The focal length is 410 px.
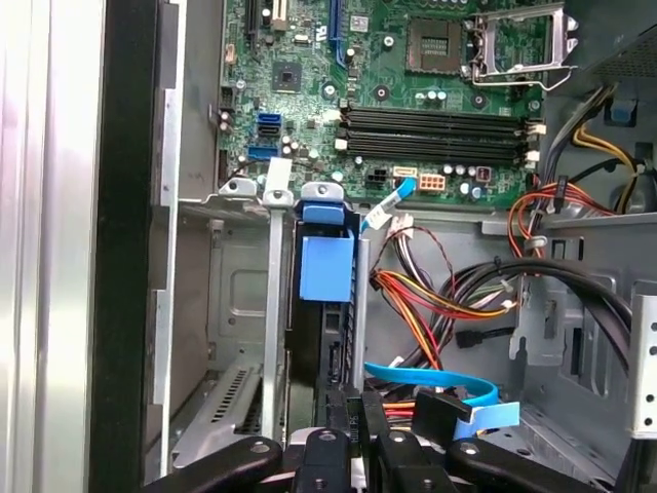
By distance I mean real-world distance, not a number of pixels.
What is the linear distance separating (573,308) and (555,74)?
18.0 cm

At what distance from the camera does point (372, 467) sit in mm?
109

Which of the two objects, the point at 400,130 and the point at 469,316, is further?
the point at 400,130

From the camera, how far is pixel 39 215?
146 mm

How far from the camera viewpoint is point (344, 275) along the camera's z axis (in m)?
0.17

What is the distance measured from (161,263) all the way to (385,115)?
21.1cm

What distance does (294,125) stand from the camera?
30.6cm

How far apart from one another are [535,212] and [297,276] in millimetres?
216

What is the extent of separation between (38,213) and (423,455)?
15.1 centimetres

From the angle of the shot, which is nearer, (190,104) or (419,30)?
(190,104)

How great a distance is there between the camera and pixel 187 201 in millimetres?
166

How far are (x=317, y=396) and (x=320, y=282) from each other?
50 millimetres

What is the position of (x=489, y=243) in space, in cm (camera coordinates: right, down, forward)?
(13.0, -0.6, 32.7)

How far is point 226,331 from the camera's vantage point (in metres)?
0.32

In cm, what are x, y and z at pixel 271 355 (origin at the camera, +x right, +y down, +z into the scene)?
(-2.4, 4.4, 17.3)

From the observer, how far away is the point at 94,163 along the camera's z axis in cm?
14.7

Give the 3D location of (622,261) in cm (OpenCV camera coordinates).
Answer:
(16.5, 0.5, 22.6)

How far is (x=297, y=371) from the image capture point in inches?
6.86

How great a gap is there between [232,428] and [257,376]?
81 millimetres

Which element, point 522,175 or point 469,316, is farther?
point 522,175

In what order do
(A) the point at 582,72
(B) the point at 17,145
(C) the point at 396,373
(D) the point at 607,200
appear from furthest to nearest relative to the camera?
1. (D) the point at 607,200
2. (A) the point at 582,72
3. (C) the point at 396,373
4. (B) the point at 17,145

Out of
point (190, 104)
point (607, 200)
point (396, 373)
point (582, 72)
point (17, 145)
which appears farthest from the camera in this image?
point (607, 200)

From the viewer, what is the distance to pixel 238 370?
0.31 metres
